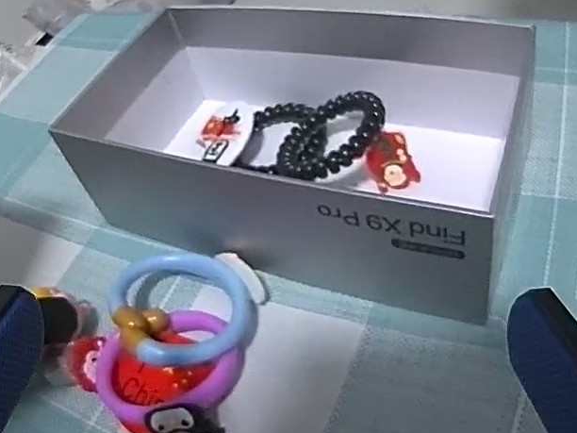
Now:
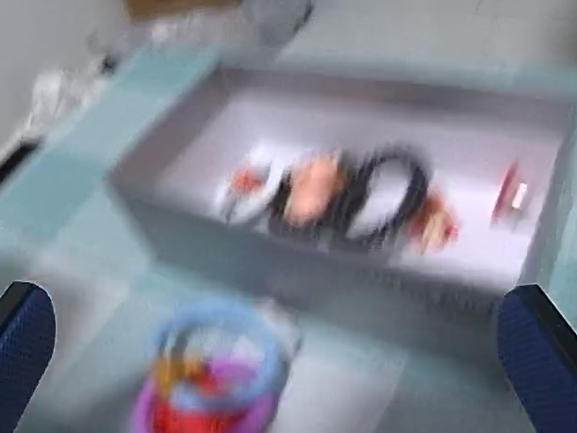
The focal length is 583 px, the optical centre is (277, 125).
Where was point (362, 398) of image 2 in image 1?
[331, 343]
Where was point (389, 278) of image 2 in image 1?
[353, 215]
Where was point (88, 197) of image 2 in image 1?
[36, 156]
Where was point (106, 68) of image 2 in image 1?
[46, 38]
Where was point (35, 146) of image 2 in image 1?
out of view
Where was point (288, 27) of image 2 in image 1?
out of view
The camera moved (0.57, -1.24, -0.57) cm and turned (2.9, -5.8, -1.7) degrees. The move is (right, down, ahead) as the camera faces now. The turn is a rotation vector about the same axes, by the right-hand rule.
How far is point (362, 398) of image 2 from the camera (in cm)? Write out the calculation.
In image 1: (331, 343)
Lens distortion: too large to triangulate
Depth by eye ≈ 20.2 cm
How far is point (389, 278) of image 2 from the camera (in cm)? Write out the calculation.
In image 1: (353, 215)
Lens distortion: too large to triangulate
Depth by eye ≈ 17.9 cm
